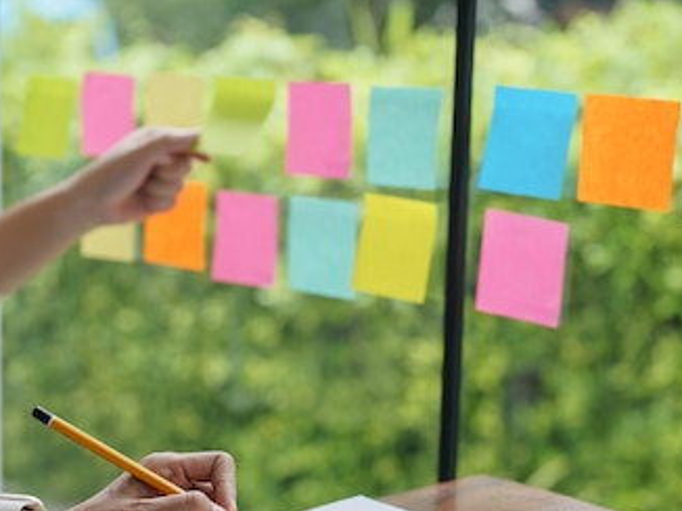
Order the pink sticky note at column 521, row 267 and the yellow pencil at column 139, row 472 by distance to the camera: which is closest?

The yellow pencil is the nearer one.

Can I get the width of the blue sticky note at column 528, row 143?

It measures about 0.07m.

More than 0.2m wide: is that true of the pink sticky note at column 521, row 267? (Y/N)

N

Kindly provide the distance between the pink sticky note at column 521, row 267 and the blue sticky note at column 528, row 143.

Roughly 0.09m.

